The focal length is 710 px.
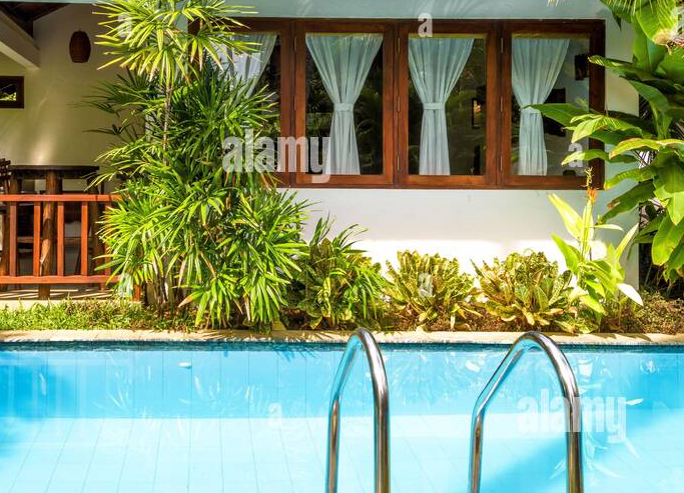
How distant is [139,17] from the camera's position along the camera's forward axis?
5.82 meters

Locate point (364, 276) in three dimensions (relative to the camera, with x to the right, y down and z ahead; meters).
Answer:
(0.19, 0.27, 6.67)

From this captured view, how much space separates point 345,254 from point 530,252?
2.16 meters

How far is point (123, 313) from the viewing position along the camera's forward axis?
6.58 m

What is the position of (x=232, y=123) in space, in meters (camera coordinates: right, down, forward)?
(-0.98, -1.10, 6.18)

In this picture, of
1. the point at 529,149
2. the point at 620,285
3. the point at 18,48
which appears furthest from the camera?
the point at 18,48

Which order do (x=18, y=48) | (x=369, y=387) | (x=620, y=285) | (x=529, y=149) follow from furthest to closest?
(x=18, y=48), (x=529, y=149), (x=620, y=285), (x=369, y=387)

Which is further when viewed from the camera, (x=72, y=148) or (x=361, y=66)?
(x=72, y=148)

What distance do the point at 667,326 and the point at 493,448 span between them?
134 inches

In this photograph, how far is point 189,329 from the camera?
6.36 meters

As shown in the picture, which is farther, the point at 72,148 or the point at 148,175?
the point at 72,148

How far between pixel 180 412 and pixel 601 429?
278 cm

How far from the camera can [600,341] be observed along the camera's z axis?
21.5ft

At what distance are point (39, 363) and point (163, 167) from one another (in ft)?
6.32

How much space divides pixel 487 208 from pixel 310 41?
2.64 meters

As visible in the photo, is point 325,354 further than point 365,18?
No

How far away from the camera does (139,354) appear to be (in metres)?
5.84

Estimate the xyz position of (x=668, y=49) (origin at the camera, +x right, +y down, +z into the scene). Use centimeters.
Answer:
(297, -182, 666)

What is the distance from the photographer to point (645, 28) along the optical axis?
256 inches

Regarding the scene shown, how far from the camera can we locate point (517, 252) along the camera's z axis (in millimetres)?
7695

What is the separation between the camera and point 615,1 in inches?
262

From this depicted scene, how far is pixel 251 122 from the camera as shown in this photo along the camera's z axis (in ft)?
20.9

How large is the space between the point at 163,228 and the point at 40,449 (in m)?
2.36
